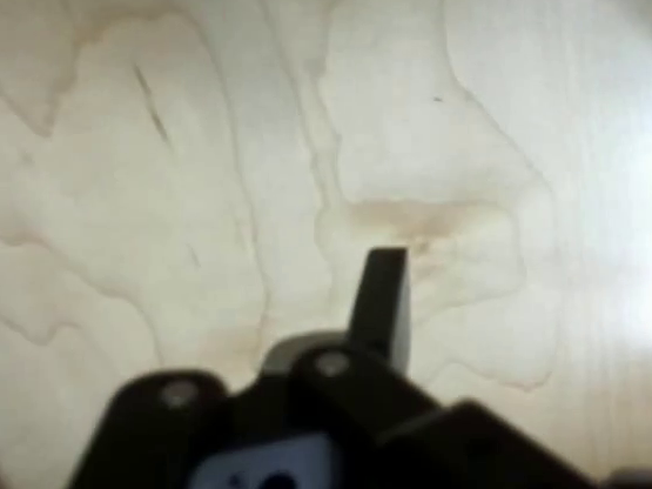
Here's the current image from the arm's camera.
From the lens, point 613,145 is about 197 mm away.
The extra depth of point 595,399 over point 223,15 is 69 mm.
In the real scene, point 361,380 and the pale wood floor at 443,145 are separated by 97 mm, point to point.
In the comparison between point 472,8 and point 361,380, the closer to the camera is point 361,380.
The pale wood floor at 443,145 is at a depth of 199 mm.
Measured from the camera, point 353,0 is 177 mm away.
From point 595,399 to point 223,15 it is 153 mm.
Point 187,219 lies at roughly 214 mm from the camera.
